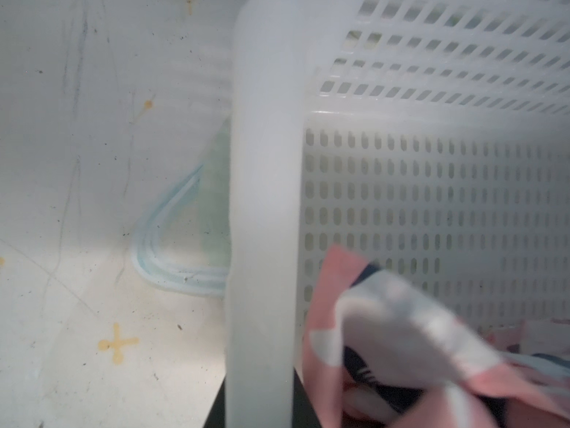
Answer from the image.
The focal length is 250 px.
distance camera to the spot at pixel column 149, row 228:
0.146 metres
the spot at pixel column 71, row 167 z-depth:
0.137 metres
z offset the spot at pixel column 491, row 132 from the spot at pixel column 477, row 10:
0.088 metres
